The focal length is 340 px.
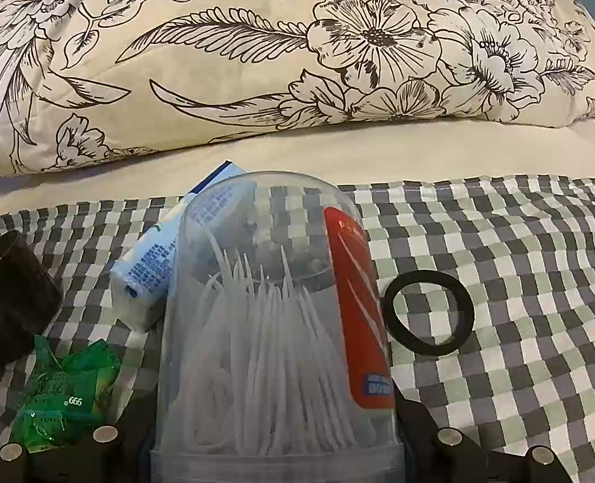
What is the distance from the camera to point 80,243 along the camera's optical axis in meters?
0.18

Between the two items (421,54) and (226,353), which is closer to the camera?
(226,353)

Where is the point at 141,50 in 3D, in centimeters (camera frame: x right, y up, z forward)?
(-10.7, 14.0, 19.8)

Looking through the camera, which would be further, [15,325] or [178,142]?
[178,142]

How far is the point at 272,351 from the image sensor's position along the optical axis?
7.2 centimetres

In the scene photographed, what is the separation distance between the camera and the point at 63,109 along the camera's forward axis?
20.3 cm

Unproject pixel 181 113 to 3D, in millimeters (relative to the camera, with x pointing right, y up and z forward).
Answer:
(-82, 94, 226)

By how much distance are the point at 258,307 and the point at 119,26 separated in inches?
9.61

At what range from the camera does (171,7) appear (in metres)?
0.20

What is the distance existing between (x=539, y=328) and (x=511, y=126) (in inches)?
9.48

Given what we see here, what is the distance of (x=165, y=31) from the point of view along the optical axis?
0.651 feet

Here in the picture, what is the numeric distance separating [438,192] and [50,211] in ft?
0.82

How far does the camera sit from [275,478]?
57 millimetres

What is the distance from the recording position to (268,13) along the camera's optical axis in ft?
0.69

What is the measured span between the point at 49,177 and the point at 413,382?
349 millimetres

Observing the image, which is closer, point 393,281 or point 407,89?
point 393,281

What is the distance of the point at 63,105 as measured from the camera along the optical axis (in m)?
0.20

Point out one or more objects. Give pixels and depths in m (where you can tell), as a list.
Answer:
- checked cloth (556, 351): 0.106 m
- blue-and-white packet (151, 273): 0.119 m
- green sachet (68, 396): 0.086 m
- black ring (429, 312)
